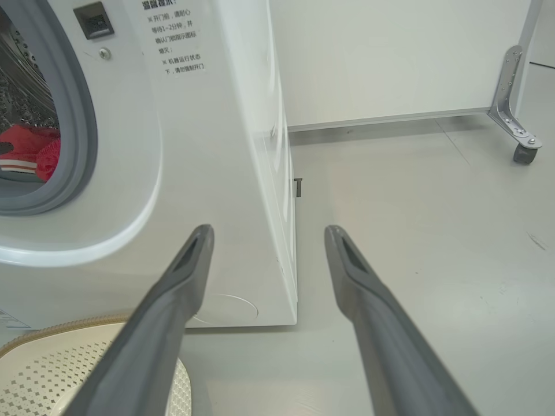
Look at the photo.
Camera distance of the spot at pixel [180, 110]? ~0.220m
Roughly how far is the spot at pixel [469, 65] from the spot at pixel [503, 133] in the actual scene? ~0.224m
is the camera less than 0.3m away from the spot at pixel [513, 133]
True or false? False
